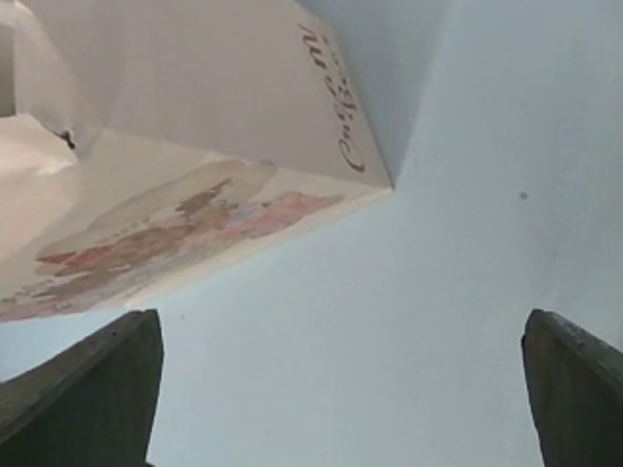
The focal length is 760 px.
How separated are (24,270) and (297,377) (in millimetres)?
209

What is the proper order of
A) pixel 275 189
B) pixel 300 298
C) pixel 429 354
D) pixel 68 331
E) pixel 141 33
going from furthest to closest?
pixel 68 331
pixel 300 298
pixel 429 354
pixel 275 189
pixel 141 33

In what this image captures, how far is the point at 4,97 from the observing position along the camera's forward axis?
416 mm

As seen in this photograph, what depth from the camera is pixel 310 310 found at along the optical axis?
1.538 feet

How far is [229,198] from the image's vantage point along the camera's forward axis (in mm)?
330

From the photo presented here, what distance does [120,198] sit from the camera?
27.2 cm

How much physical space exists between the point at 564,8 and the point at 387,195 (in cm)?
14.3

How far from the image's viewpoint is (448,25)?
1.415 feet

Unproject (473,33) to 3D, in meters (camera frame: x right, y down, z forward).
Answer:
(0.093, -0.114, 0.425)

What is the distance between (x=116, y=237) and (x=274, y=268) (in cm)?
17.6

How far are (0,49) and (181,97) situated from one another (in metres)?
0.161

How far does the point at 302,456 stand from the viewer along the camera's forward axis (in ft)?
1.542

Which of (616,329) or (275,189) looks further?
(616,329)

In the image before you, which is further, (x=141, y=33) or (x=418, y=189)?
(x=418, y=189)

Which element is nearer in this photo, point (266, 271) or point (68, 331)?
point (266, 271)

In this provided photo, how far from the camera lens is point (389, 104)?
0.447m

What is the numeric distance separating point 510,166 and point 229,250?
0.555 ft

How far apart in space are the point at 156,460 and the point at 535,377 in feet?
1.401

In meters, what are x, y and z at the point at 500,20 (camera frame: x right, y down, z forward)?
(0.106, -0.120, 0.418)

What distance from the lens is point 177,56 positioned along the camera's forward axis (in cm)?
27.3

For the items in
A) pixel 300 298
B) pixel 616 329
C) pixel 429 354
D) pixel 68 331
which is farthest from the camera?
pixel 68 331

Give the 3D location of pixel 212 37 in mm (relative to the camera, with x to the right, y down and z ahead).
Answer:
(-39, -78, 303)

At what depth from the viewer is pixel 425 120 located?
43.7 cm
